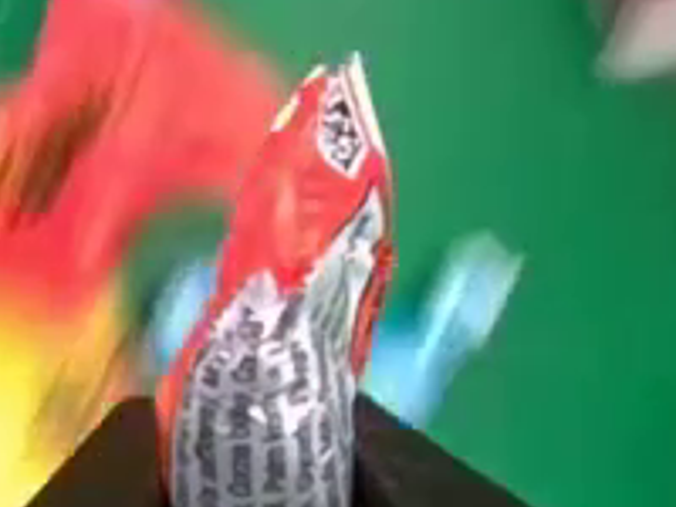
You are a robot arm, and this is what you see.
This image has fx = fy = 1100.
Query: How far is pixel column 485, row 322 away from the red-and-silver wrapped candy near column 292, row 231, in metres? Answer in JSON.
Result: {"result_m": 0.150}
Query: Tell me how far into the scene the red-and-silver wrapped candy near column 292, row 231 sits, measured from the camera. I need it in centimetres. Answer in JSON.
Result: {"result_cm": 8.7}
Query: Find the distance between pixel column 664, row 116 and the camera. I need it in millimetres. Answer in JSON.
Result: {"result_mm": 267}
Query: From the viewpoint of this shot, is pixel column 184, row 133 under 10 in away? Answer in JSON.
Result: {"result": true}
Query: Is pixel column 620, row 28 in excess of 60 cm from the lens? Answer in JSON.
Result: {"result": false}
